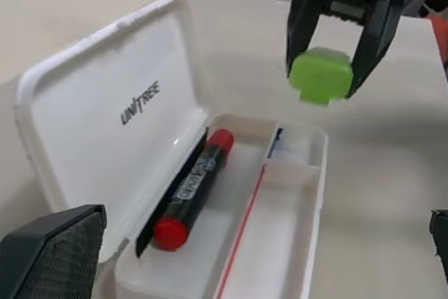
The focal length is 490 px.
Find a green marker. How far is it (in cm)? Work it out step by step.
Location: (320, 73)
Endpoints: (292, 69), (350, 83)
Span in pixels = sqrt((350 - 292)^2 + (83 - 69)^2) = 60 px
Real span: about 3.0 cm
Depth = focal length * real span / span in pixels = 490 * 3.0 / 60 = 24.5 cm
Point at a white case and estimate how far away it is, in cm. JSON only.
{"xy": [114, 117], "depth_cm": 22.7}
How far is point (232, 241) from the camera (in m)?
0.274
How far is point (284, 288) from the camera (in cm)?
24.4
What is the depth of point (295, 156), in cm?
34.0
